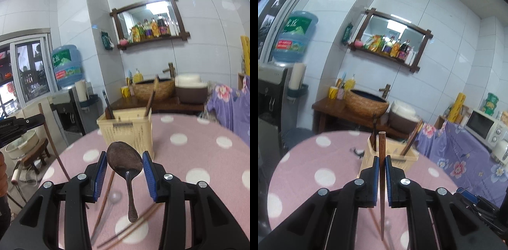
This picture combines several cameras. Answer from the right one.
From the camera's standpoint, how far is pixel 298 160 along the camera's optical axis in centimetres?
30.8

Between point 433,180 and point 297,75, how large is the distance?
0.940 meters

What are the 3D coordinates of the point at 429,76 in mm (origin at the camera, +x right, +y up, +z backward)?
(521, 551, -1170)

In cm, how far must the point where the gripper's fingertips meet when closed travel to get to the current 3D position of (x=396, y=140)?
83.1

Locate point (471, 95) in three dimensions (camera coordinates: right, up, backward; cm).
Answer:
(105.7, 36.9, -109.1)

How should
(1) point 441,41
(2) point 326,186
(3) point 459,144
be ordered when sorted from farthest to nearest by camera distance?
(1) point 441,41, (3) point 459,144, (2) point 326,186

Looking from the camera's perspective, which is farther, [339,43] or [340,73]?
[340,73]

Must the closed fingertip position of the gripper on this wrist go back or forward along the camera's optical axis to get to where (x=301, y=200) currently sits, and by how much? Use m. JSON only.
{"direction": "forward", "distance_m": 0.070}

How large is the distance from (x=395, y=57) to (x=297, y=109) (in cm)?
100.8

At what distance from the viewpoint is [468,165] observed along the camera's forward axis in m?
0.695

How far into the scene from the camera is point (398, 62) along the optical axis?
1038mm

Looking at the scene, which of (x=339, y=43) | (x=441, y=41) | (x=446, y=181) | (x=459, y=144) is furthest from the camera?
(x=441, y=41)

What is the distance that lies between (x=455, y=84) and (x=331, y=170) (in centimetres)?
153.2

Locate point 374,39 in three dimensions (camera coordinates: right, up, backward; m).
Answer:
(-0.081, 0.819, -0.921)

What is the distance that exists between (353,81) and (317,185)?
3.369ft

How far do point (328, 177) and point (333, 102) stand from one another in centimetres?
77.7

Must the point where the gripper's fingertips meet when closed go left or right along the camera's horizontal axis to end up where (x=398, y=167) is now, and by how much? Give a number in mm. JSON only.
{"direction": "right", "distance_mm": 45}

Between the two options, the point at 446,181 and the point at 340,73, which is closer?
the point at 446,181

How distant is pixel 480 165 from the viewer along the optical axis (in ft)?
1.961

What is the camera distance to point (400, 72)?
1146 millimetres

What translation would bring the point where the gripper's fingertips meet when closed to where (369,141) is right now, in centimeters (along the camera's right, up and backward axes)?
(-3.5, -0.3, -17.3)

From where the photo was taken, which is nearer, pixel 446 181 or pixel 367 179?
pixel 367 179

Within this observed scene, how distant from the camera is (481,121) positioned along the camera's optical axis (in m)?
0.803

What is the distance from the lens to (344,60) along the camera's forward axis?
1046 mm

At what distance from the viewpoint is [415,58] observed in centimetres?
106.3

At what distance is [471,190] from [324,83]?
1.386 m

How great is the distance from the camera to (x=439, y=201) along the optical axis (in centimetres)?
5.2
